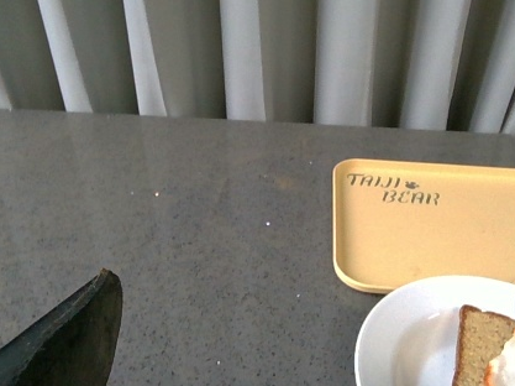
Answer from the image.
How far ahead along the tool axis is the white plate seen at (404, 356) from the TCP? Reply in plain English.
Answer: Along the tool axis, the white plate seen at (404, 356) sits beyond the tool tip by 17.4 centimetres.
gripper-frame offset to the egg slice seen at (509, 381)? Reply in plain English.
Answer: In the end effector's frame, the offset from the fingertips to the egg slice seen at (509, 381) is 14.6 centimetres right, 20.1 centimetres down and 13.5 centimetres forward.
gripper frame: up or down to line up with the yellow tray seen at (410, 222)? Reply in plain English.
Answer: In the gripper's frame, pointing straight at the yellow tray seen at (410, 222) requires the gripper to move down.
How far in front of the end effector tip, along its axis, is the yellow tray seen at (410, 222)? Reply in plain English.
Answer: The along-axis distance from the fingertips to the yellow tray seen at (410, 222) works out to 35.7 centimetres.
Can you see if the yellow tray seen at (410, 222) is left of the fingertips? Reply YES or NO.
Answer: NO.
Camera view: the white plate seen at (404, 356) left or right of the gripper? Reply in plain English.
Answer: Compared with the jaws, the white plate seen at (404, 356) is off to the right.
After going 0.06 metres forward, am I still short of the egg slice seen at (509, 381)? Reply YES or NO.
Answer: YES.
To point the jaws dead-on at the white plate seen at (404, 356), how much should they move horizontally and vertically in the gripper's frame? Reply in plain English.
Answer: The sideways and vertical offset from the gripper's axis to the white plate seen at (404, 356) is 9.0 centimetres right and 22.2 centimetres down.
